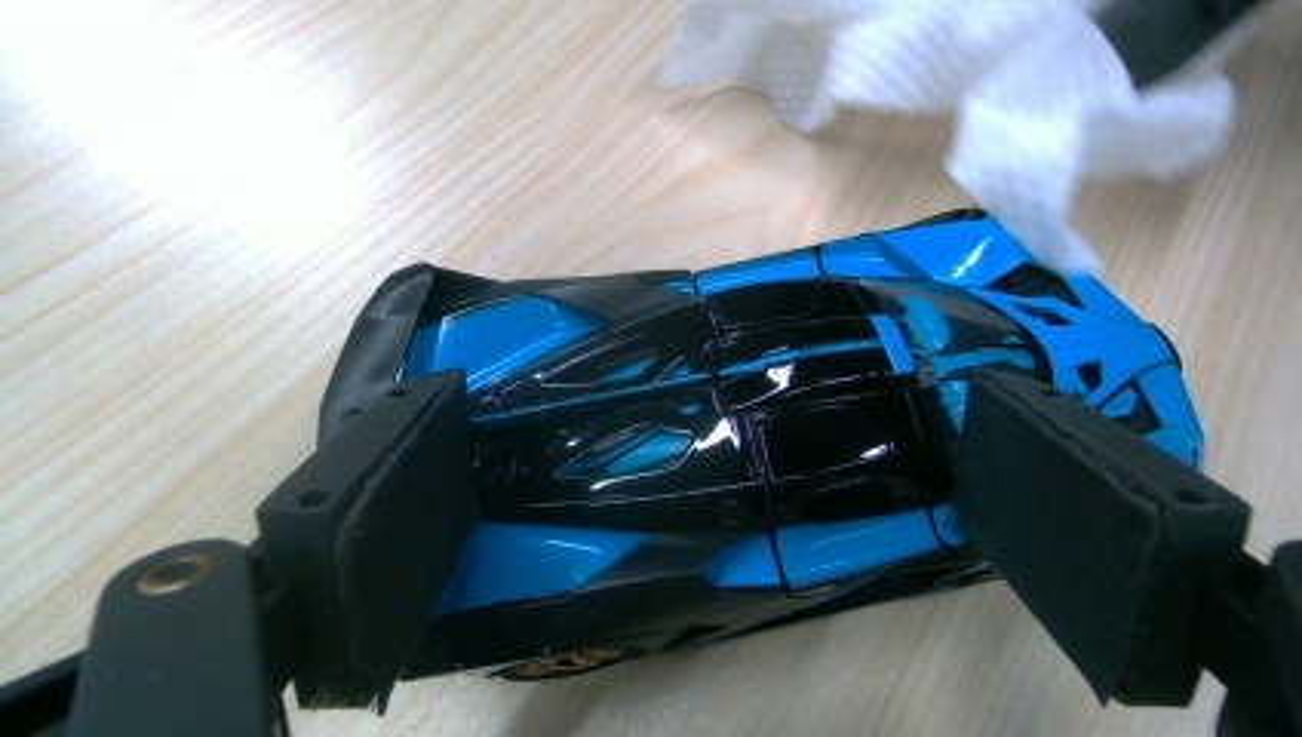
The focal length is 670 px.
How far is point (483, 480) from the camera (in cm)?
9.1
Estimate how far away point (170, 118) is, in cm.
19.0
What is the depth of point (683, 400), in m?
0.102
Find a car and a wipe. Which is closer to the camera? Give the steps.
Car: at (717, 406), depth ≈ 10.1 cm
Wipe: at (1005, 62), depth ≈ 14.2 cm
Comparison: 10.1 < 14.2
Closer to the camera: car
